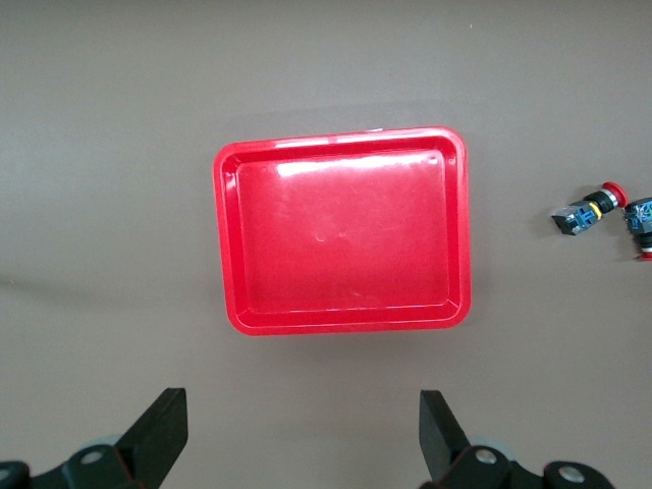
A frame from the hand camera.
depth from camera for the red button
Measure in m.
Answer: Approximately 0.488 meters
Estimate the camera's range to the red tray. Measure in m.
Answer: Approximately 0.547 meters
check: width of the red tray < 0.77 meters? Yes or no?
Answer: Yes
